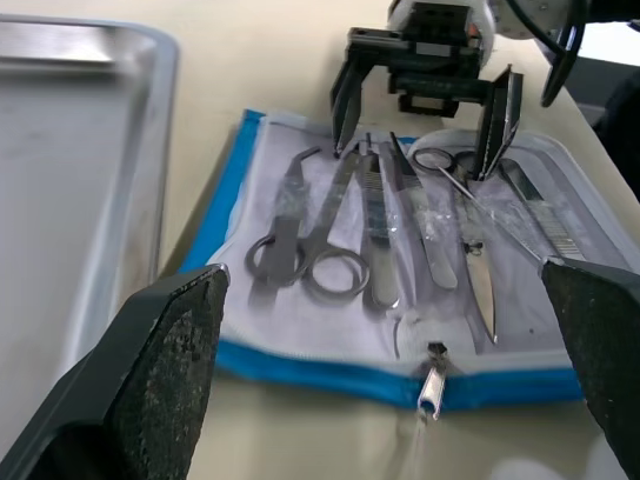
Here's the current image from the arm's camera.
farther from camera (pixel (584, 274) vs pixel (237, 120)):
pixel (237, 120)
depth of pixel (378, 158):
24.1 cm
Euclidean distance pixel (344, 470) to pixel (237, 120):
20.1 cm
